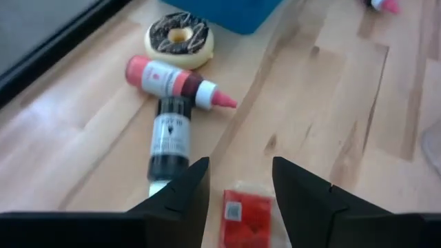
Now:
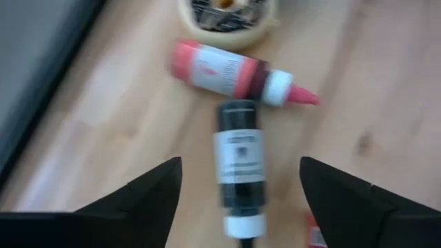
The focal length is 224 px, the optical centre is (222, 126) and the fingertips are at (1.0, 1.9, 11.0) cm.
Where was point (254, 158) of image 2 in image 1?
[178, 137]
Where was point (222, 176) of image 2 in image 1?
[153, 148]
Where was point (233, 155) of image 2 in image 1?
[164, 132]
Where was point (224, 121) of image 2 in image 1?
[161, 109]
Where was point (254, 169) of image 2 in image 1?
[176, 145]
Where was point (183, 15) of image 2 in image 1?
[147, 41]
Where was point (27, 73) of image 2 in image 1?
out of view
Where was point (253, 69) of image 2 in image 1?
[189, 77]
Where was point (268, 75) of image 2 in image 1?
[200, 83]
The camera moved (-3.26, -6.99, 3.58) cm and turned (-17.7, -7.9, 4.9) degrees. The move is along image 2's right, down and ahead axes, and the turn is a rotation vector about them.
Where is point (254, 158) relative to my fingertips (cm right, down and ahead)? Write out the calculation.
Same point in image 1: (178, 137)
Lens distortion: small
Without the rotation = (178, 137) rotated by (17.7, 7.9, -4.9) degrees = (207, 69)
Shift in y = 69 − 158 = -89 px
Pixels from centre = 69 − 126 = -57 px
Depth = (focal length × move down − pixels from centre × move ahead) ÷ shift = (224 × (-6.99) − (-57) × 3.58) ÷ (-89) = (-1565.76 − (-204.06)) ÷ (-89) = -1361.7 ÷ (-89) = 15.3 cm
Right of the camera = (x − centre x) × depth ÷ focal length = (254 − 222) × 15.3 ÷ 224 = 2.2 cm
Down from the camera = (y − centre y) × depth ÷ focal length = (158 − 126) × 15.3 ÷ 224 = 2.2 cm
From the fingertips = (right, down, depth) − fingertips = (2.2, 2.2, 15.3) − (1.0, 1.9, 11.0) = (1.2, 0.3, 4.3) cm
Between the fingers? no
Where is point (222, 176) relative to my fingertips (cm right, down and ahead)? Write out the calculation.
Same point in image 1: (153, 148)
Lens distortion: small
Without the rotation = (153, 148) rotated by (17.7, 7.9, -4.9) degrees = (184, 83)
Shift in y = 83 − 176 = -93 px
Pixels from centre = 83 − 126 = -43 px
Depth = (focal length × move down − pixels from centre × move ahead) ÷ shift = (224 × (-6.99) − (-43) × 3.58) ÷ (-93) = (-1565.76 − (-153.94)) ÷ (-93) = -1411.82 ÷ (-93) = 15.2 cm
Right of the camera = (x − centre x) × depth ÷ focal length = (222 − 222) × 15.2 ÷ 224 = 0.0 cm
Down from the camera = (y − centre y) × depth ÷ focal length = (176 − 126) × 15.2 ÷ 224 = 3.4 cm
From the fingertips = (right, down, depth) − fingertips = (0.0, 3.4, 15.2) − (1.0, 1.9, 11.0) = (-1.0, 1.5, 4.2) cm
Between the fingers? no
